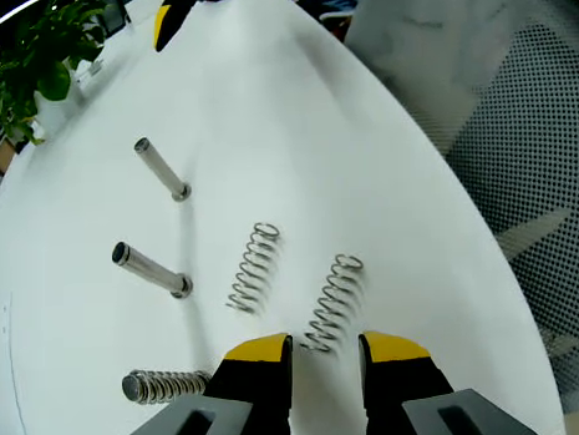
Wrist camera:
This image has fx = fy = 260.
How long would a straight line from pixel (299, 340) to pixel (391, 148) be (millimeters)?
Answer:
My estimate is 141 mm.
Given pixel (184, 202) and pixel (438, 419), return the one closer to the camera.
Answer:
The nearer one is pixel (438, 419).
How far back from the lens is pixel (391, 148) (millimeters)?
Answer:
175 mm.
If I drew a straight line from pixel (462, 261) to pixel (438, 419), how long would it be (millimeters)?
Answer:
105 mm or so.
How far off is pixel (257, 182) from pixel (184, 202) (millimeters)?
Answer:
~60 mm
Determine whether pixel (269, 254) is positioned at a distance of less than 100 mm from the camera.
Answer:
No
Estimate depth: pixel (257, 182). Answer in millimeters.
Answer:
185 mm or so.
